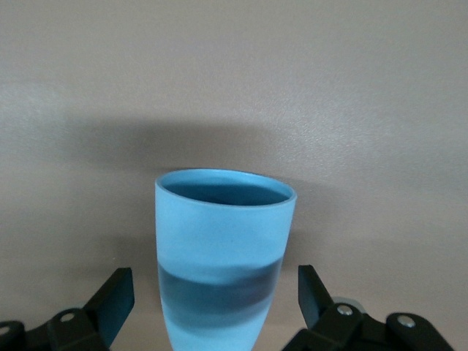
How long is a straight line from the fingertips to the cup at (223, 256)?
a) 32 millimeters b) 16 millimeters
a
